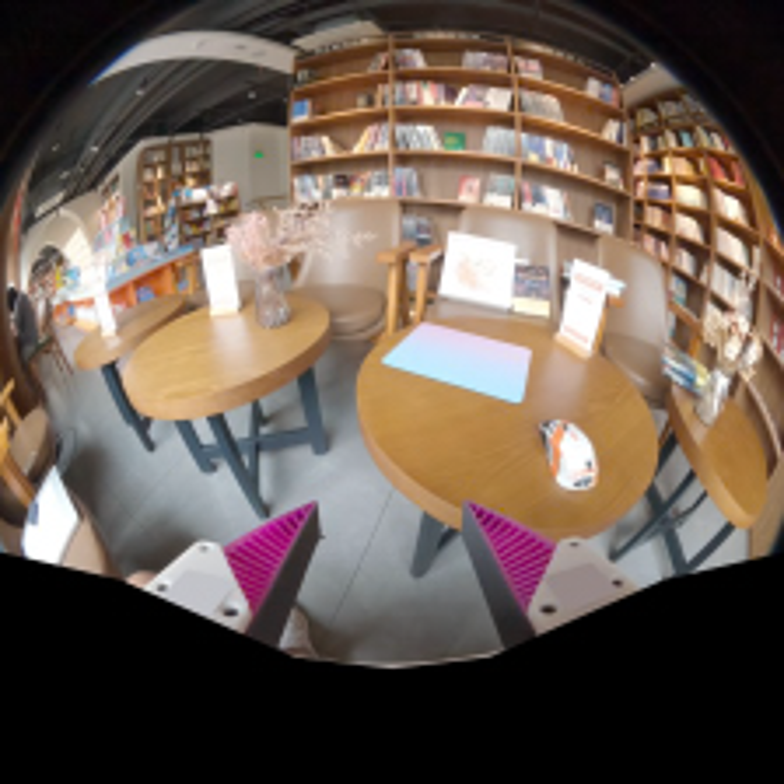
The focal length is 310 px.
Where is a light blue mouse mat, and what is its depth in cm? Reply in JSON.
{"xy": [456, 362], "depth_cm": 57.6}
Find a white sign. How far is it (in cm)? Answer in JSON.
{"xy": [222, 278], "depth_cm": 73.6}
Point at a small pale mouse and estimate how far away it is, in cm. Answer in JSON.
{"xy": [568, 453], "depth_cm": 34.2}
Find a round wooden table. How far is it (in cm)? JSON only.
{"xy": [439, 439], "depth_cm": 41.5}
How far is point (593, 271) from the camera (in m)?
0.53
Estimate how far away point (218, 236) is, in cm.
424.6
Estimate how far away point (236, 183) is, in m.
4.44
